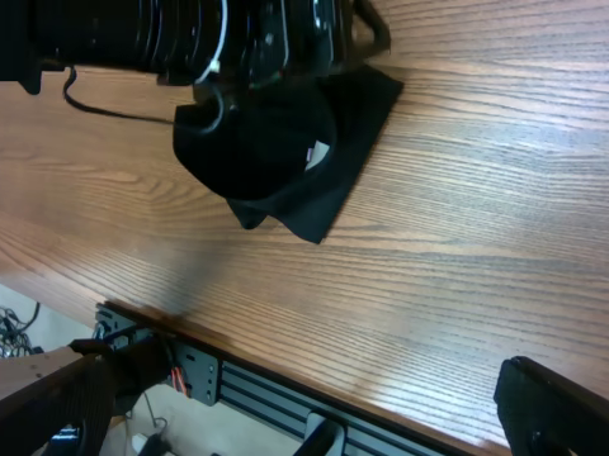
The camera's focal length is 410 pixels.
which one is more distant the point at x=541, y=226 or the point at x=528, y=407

the point at x=541, y=226

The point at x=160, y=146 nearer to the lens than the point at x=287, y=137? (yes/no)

no

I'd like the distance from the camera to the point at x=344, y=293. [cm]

about 45.1 centimeters

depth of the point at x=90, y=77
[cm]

about 62.5 centimeters

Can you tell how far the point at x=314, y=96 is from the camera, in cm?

about 39.7 centimeters

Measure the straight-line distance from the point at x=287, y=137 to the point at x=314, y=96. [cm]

about 5.0 centimeters

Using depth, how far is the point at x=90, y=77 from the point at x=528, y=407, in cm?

about 71.0 centimeters

